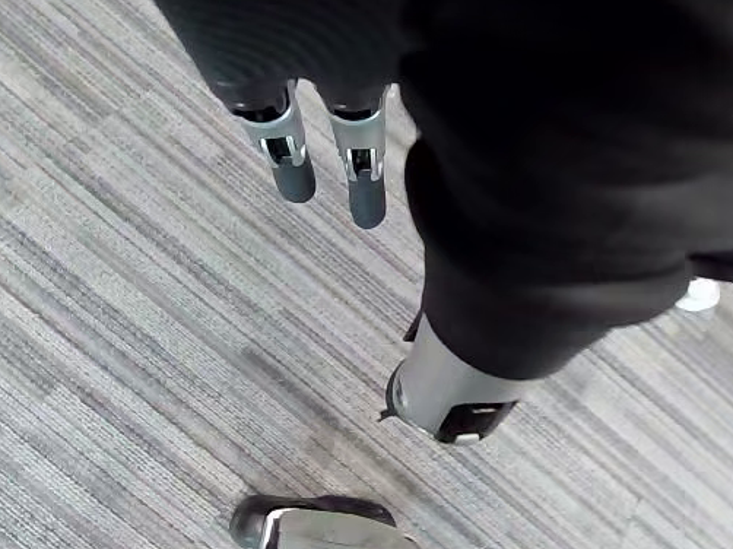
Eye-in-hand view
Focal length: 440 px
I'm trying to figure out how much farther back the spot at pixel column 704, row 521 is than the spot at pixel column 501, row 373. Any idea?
21.1 inches

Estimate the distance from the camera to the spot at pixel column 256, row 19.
3.1 inches

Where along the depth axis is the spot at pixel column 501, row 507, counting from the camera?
23.4 inches

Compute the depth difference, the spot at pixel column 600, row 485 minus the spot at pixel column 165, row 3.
21.4 inches

